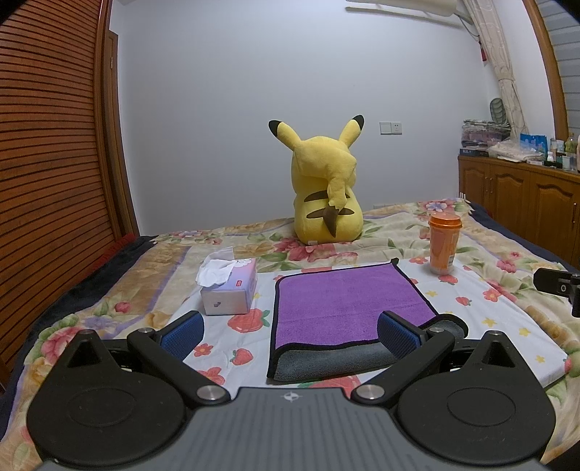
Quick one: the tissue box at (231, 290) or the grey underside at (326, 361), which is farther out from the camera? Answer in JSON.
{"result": "tissue box"}

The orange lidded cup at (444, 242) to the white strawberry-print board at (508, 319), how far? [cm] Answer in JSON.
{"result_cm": 23.3}

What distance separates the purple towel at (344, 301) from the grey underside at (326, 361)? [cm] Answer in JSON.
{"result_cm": 18.5}

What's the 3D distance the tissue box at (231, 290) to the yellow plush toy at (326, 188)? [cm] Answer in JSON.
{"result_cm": 50.2}

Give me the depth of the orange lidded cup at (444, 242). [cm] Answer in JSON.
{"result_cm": 54.1}

